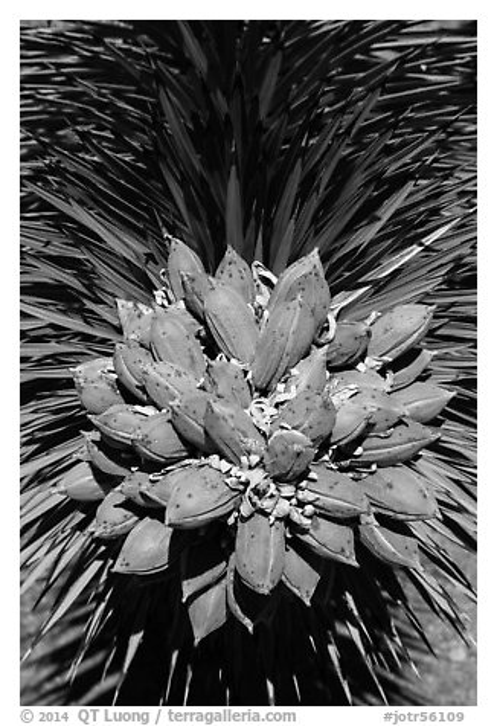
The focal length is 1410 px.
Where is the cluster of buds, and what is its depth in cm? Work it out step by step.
Pixel: (253, 433)
Opposite edges: (58, 488), (452, 394)
Span in pixels = sqrt((452 - 58)**2 + (488 - 394)**2) = 405 px
True span ~ 30.0 cm
Distance from the camera = focal length * true span / span in pixels = 1410 * 30.0 / 405 = 104.4 cm
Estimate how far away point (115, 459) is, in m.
1.07
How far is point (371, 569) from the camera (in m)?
1.21
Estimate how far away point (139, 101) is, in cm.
139.2
